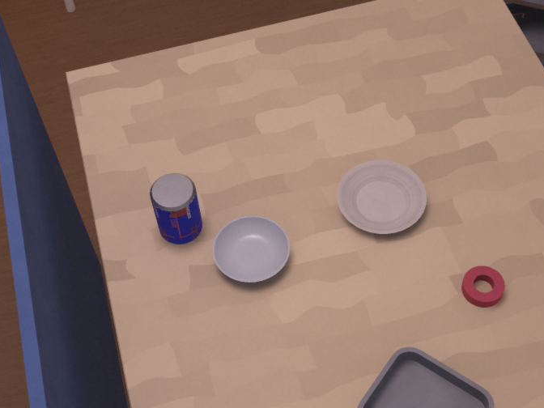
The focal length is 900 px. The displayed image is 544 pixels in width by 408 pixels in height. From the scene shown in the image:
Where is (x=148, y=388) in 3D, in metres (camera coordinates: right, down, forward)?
(-0.188, 0.281, 1.363)

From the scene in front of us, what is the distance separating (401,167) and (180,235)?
39.6 cm

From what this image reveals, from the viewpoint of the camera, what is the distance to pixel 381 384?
4.414ft

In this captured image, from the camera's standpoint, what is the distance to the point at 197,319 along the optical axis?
1425mm

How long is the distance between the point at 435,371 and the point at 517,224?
30.9 cm

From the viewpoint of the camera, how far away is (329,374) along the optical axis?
4.475 feet

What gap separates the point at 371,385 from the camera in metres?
1.317

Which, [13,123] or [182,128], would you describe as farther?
[182,128]

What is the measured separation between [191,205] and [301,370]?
312 millimetres

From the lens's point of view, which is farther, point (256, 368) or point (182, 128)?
point (182, 128)

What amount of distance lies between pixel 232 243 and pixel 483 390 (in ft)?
1.525

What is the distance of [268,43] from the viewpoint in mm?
1752

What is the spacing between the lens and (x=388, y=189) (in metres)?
1.544

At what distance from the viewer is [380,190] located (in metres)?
1.543

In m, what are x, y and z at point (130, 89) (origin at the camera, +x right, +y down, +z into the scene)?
(-0.269, -0.218, 1.701)

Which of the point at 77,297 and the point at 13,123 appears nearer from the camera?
the point at 13,123

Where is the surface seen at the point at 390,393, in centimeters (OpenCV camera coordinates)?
(17.7, 28.3, 134.0)

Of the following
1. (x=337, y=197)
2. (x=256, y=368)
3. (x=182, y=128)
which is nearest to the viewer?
(x=256, y=368)

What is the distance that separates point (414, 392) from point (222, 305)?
329 mm

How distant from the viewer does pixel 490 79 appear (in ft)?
5.498

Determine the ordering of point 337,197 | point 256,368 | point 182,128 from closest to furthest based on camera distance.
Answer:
point 256,368 → point 337,197 → point 182,128

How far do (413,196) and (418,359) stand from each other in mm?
301

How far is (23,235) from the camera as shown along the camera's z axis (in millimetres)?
1257
